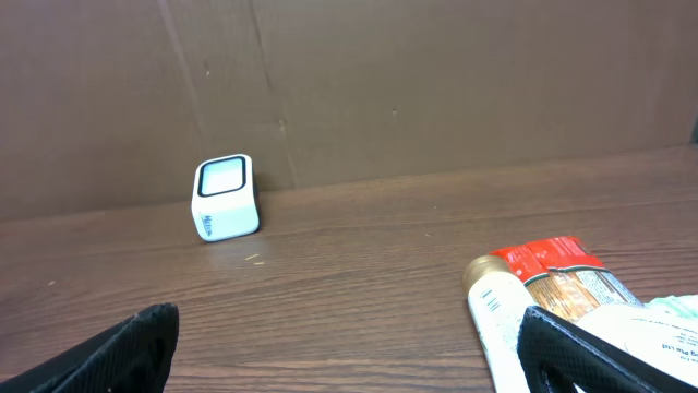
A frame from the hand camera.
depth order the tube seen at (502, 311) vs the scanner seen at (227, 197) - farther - The scanner
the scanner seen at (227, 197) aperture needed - 4 inches
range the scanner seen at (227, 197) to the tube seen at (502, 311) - 15 inches
